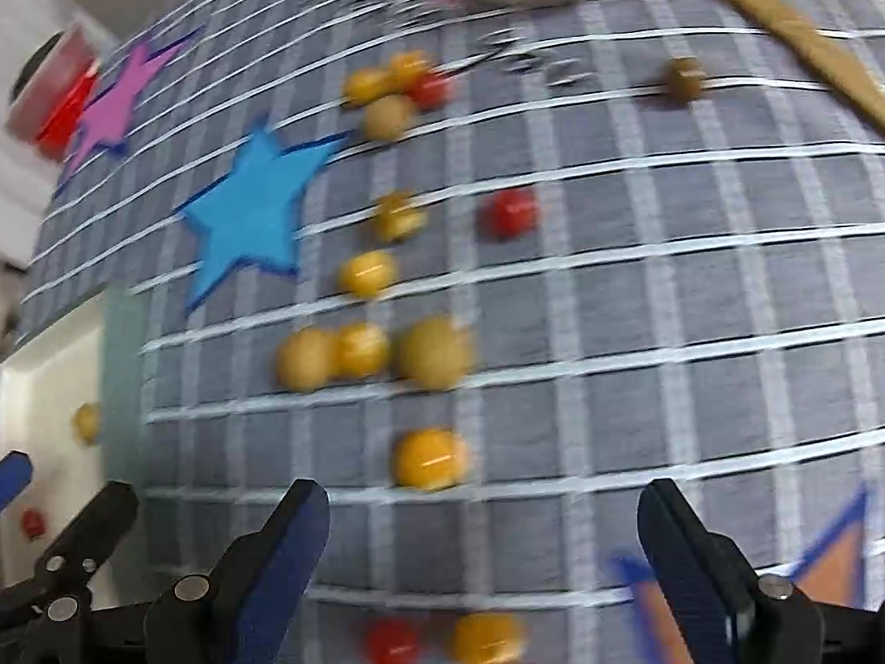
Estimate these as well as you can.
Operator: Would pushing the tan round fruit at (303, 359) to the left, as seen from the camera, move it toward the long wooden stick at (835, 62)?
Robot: no
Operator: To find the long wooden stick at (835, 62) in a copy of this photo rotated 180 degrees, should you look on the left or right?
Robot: left
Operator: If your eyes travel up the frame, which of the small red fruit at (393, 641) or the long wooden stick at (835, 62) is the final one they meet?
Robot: the long wooden stick
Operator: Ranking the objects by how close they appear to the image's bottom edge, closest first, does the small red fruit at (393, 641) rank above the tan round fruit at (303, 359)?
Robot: yes
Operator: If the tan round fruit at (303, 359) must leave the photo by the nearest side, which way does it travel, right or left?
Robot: left
